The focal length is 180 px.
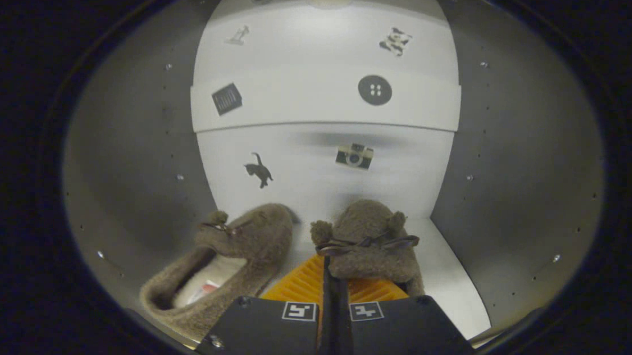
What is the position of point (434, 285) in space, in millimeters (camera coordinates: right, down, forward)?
(123, 134, 130)

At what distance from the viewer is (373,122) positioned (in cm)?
19.2

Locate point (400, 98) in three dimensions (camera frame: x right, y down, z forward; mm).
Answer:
(95, -106, 176)

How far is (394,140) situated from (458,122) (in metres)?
0.105

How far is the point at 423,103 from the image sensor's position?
176 millimetres

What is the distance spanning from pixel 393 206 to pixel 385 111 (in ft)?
0.500

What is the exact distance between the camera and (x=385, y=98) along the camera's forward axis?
0.178m

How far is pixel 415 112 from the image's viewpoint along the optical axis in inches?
7.18

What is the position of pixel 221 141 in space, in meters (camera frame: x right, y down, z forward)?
(-0.125, -0.053, 0.213)

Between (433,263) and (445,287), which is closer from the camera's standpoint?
(445,287)

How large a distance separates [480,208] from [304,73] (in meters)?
0.264

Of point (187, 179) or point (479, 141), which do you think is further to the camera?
point (187, 179)

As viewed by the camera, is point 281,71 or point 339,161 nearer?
point 281,71

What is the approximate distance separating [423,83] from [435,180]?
0.156m

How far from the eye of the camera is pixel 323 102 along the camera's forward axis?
0.185 metres

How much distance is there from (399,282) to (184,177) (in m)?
0.261

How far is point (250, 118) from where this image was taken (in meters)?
0.196

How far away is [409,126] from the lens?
0.194m

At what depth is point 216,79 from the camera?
0.171 m

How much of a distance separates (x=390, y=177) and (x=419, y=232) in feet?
0.361

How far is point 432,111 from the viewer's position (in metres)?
0.179
